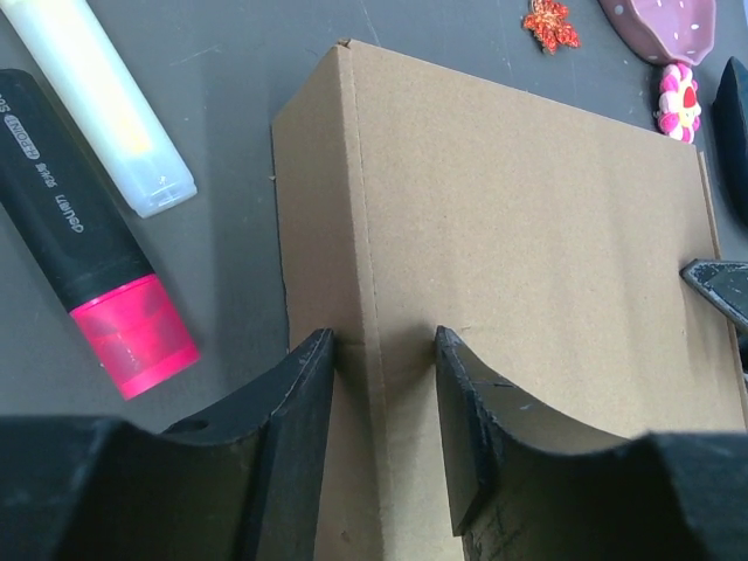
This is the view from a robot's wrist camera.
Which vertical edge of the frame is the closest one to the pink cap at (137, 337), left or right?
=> left
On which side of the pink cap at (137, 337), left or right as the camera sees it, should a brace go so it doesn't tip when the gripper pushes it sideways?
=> left
